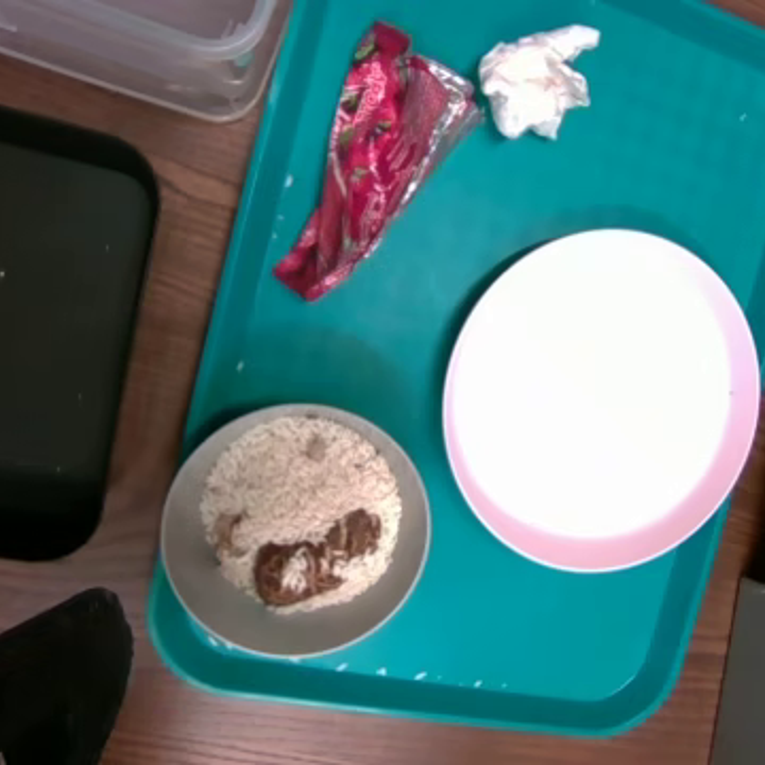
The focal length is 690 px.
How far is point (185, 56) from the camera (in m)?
0.25
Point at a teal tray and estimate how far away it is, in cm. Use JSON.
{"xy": [523, 647], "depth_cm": 40.1}
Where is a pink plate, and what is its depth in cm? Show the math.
Location: (602, 381)
Edges: (600, 230), (600, 570)
Size in the image = 570 - 230 = 340 px
Actual size ≈ 18.9 cm
Distance = focal length × actual size / size in the image = 690 × 18.9 / 340 = 38.4 cm
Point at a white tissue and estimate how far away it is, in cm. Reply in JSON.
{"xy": [532, 83], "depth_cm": 33.6}
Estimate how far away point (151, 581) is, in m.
0.34
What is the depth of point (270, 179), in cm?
33.0
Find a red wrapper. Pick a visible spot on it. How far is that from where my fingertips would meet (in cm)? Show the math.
Where the fingertips would meet: at (454, 628), depth ≈ 9.5 cm
Red wrapper: at (404, 107), depth ≈ 32.9 cm
Ahead = object depth - fingertip depth = 32.9 - 9.5 = 23.4 cm
Right of the fingertips ≈ -2.6 cm
Down from the fingertips ≈ -16.6 cm
Distance = √(ahead² + right² + down²) = √(23.4² + (-2.6)² + (-16.6)²) = 28.8 cm
